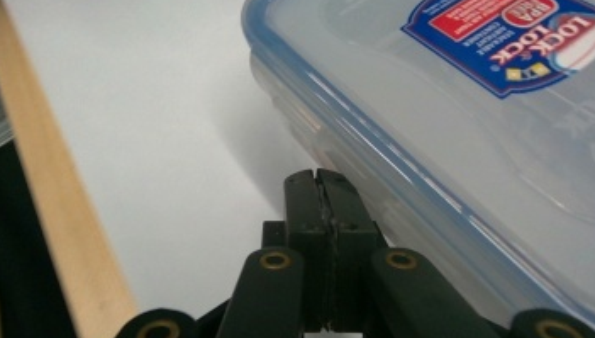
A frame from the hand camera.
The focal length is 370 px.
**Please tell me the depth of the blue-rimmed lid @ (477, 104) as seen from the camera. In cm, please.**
12.8 cm

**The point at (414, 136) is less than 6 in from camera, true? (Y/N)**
Y

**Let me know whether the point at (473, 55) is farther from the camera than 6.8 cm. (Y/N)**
Y

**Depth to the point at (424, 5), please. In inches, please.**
6.5 in

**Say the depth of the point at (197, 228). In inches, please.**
5.6 in

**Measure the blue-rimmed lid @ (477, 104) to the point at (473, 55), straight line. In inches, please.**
1.0 in

